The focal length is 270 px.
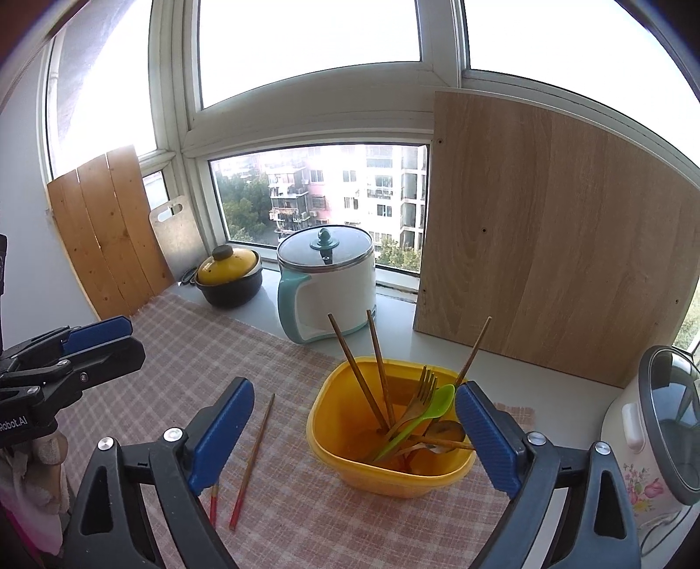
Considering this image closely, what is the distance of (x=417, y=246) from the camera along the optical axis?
1.829 feet

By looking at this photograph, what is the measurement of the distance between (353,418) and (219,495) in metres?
0.215

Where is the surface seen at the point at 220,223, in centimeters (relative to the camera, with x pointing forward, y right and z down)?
(76.5, -42.4, -25.9)

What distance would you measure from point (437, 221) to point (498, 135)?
167 millimetres

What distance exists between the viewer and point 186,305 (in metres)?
0.588

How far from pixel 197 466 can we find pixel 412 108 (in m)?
0.465

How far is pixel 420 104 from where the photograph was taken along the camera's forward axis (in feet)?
1.054

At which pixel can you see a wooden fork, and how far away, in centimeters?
[418, 401], 25.1 centimeters

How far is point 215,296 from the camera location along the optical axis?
54.0cm

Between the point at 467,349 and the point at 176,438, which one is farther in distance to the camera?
the point at 467,349

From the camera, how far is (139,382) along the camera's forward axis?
39.7 centimetres

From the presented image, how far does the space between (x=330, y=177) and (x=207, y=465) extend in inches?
22.94

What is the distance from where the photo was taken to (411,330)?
0.493 m

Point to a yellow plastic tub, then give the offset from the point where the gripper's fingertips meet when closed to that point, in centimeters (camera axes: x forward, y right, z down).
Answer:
(350,442), offset (18.5, -0.3, 14.2)

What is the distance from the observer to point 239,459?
0.992 ft

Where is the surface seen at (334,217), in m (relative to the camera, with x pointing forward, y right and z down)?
(0.606, -0.043, -0.202)

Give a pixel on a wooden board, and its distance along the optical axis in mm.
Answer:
(547,237), 306 mm

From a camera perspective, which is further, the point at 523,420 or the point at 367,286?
the point at 367,286

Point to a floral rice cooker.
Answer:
(652, 442)

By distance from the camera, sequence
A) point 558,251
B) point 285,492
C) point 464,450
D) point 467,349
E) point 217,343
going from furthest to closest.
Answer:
1. point 217,343
2. point 467,349
3. point 558,251
4. point 285,492
5. point 464,450

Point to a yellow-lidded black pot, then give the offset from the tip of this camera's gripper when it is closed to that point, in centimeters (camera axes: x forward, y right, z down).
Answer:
(230, 276), offset (39.9, -25.9, -9.5)

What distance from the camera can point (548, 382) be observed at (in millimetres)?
361
